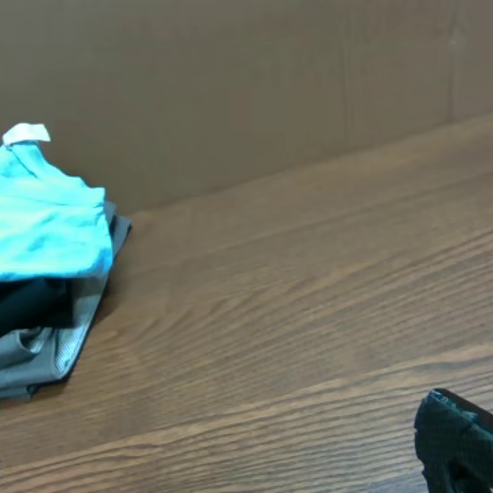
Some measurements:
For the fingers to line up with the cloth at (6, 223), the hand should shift one hundred seventy-eight millimetres to the left.
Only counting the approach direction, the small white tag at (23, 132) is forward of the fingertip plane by three hundred ninety-one millimetres.
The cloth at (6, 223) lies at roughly three hundred eighty-seven millimetres from the camera.
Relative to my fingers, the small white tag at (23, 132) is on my left.
